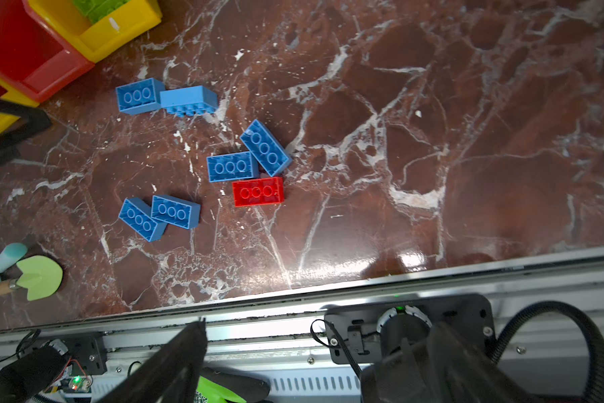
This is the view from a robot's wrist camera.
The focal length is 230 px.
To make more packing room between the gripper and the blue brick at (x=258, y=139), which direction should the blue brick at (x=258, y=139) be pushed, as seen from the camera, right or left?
left
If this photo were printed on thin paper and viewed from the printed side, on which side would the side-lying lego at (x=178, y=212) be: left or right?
left
